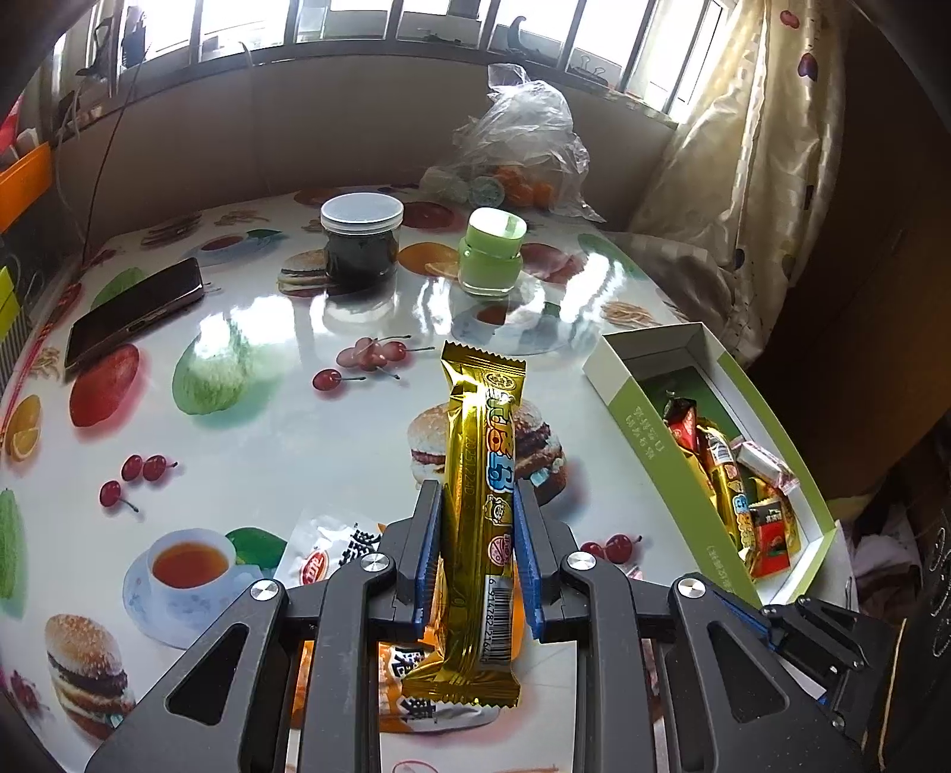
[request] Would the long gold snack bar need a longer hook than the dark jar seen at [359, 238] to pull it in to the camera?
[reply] No.
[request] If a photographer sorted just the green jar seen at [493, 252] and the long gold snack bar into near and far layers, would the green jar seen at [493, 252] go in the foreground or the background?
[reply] The background.
